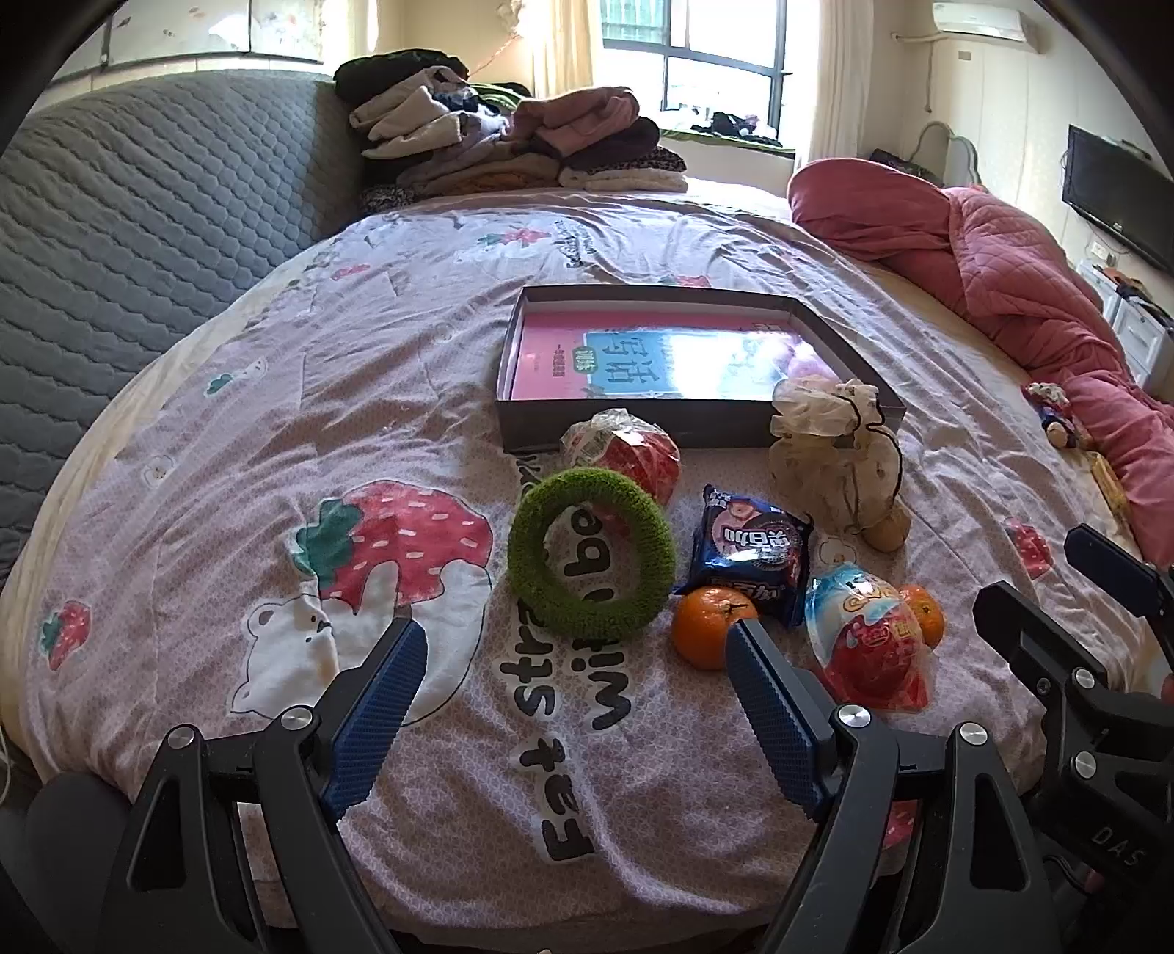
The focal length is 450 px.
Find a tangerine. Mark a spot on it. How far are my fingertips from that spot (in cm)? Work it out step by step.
Where the fingertips would meet: at (579, 621), depth ≈ 13.1 cm
Tangerine: at (709, 624), depth ≈ 17.8 cm
Forward = object depth - fingertip depth = 17.8 - 13.1 = 4.7 cm
Right of the fingertips ≈ 5.4 cm
Down from the fingertips ≈ 1.5 cm
Straight-line distance = √(forward² + right² + down²) = √(4.7² + 5.4² + 1.5²) = 7.3 cm
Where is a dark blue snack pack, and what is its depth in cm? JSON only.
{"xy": [753, 547], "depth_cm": 20.3}
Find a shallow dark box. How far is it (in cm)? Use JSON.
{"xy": [514, 426], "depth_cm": 27.8}
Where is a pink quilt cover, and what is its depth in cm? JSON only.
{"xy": [221, 412], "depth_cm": 30.7}
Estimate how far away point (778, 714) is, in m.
0.080
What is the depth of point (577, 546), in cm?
23.0
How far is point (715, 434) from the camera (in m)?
0.285
